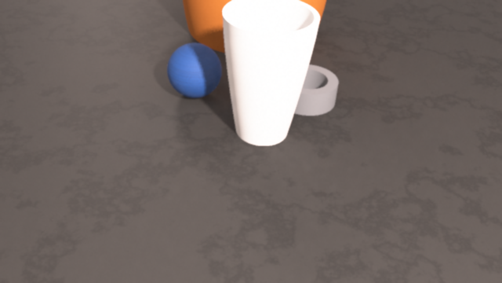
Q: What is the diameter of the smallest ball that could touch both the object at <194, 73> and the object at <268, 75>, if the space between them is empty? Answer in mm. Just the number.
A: 26
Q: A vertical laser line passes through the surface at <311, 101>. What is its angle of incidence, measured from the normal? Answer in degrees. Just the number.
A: 90
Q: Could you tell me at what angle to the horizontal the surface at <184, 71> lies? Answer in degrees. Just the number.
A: 64
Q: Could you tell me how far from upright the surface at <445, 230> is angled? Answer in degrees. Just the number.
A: 90
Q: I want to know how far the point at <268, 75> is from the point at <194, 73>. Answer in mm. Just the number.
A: 83
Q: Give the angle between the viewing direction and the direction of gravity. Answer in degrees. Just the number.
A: 54
